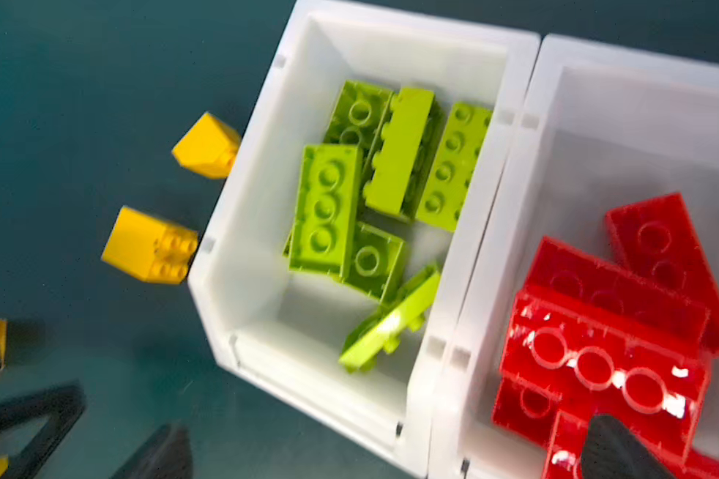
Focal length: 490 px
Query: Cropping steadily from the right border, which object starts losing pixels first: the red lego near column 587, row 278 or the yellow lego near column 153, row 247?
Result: the red lego
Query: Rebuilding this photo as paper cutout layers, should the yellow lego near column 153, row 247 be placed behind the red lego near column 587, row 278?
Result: yes
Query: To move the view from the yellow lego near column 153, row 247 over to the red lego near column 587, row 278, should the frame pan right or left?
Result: right
